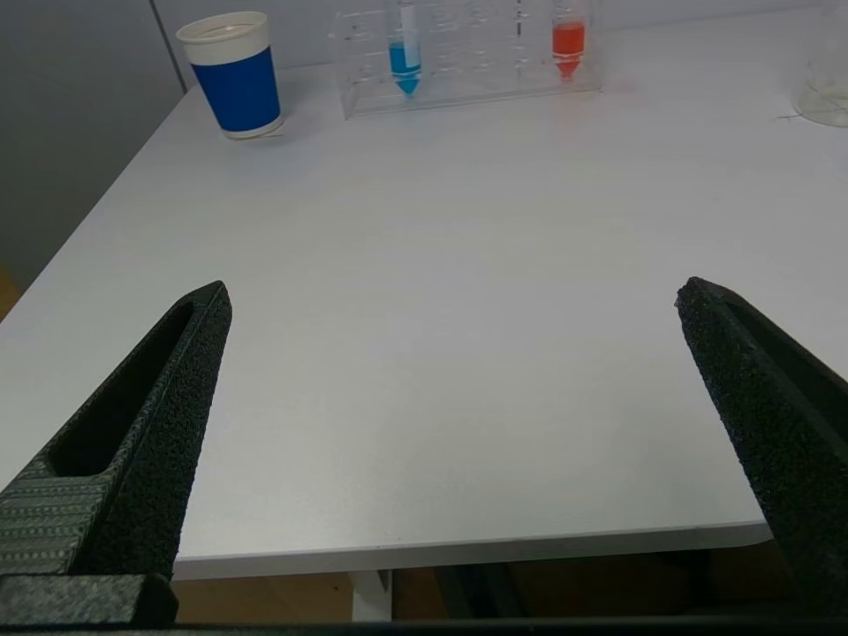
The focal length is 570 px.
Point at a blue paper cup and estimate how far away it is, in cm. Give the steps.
Pixel: (223, 41)
Edges: (199, 81), (273, 70)
Span in the image = √((273 - 199)² + (81 - 70)²) = 75 px
True span ≈ 6.5 cm
Distance from the camera = focal length × true span / span in the image = 570 × 6.5 / 75 = 49.4 cm
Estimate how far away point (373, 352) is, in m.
0.30
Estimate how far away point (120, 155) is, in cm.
80.5
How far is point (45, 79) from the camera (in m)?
0.72
